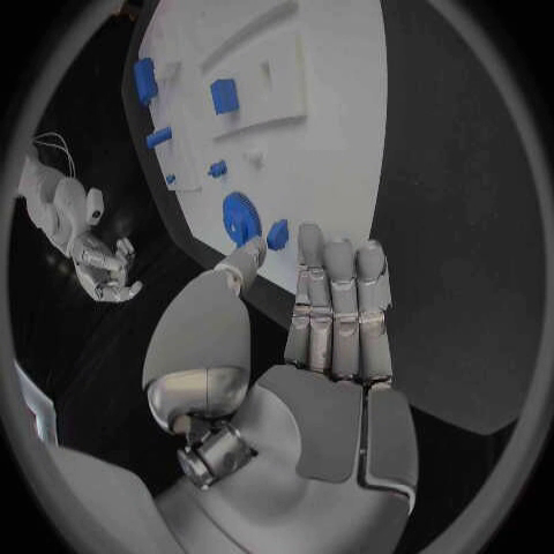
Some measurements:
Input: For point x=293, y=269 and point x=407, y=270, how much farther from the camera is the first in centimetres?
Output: By about 8.0 cm.
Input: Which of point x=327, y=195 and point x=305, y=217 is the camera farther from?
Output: Point x=305, y=217 is more distant.
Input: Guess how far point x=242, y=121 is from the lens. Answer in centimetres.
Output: Around 10.5 cm.
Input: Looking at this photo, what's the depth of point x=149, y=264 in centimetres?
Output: The camera is 100.1 cm from point x=149, y=264.
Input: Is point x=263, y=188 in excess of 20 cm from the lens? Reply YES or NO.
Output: NO.
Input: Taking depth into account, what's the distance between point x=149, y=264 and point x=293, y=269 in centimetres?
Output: I get 134.9 cm.
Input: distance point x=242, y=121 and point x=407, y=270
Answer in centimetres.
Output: About 17.1 cm, straight-line.
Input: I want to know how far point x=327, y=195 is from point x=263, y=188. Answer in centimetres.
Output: 6.5 cm
